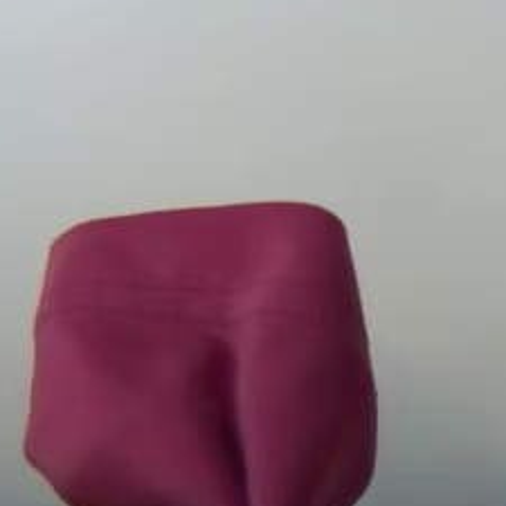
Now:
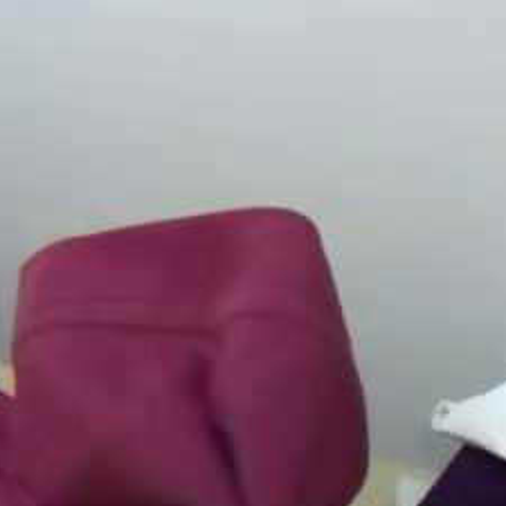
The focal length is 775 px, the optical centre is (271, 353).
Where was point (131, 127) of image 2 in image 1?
hidden
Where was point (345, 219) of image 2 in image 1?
hidden
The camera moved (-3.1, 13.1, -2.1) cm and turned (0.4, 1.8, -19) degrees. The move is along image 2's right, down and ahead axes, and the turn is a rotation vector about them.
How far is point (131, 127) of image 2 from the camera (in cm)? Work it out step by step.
Match in image 1: hidden, so can't triangulate
Depth by eye: about 69.2 cm
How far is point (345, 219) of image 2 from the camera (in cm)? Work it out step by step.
Match in image 1: hidden, so can't triangulate
Depth by eye: about 68.7 cm
